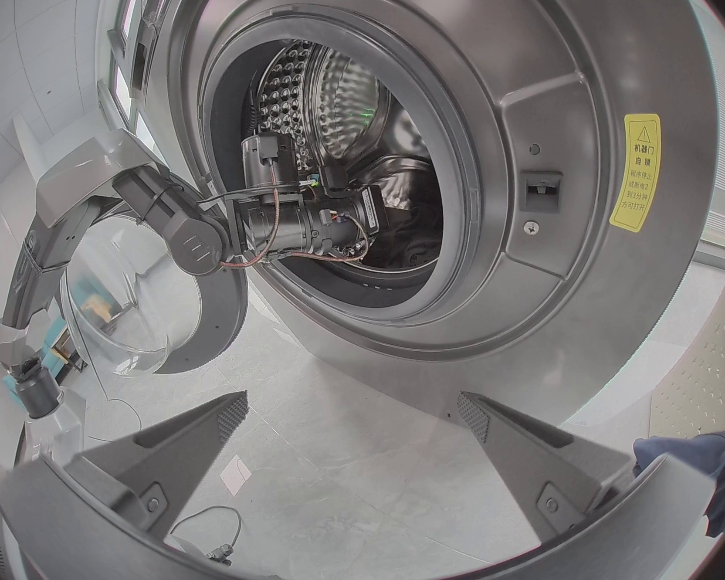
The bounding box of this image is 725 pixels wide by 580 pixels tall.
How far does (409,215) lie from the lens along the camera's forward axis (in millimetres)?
392

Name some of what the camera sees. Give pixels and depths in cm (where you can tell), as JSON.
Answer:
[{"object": "round glass door", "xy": [147, 296]}, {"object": "door latch", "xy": [540, 192], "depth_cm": 9.2}, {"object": "yellow sticker", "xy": [635, 173]}]

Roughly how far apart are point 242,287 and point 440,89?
0.398 metres

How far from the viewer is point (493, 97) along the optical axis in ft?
0.243

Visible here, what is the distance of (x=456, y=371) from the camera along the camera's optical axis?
0.248m

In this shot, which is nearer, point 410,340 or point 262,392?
point 410,340

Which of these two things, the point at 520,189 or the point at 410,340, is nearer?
the point at 520,189

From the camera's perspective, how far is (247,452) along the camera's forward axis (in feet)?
1.550

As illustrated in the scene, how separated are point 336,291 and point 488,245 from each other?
0.225 metres

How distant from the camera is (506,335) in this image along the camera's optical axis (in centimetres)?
16.8

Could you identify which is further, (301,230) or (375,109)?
(375,109)

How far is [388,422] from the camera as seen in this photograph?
0.457 metres

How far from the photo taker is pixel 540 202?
9.4 centimetres

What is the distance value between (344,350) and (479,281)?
12.25 inches

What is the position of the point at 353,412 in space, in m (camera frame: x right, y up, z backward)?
(-0.019, -0.291, -0.498)

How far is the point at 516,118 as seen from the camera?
0.075 metres

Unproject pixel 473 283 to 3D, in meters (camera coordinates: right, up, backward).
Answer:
(0.081, 0.004, -0.157)

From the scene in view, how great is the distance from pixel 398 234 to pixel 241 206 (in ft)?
0.890
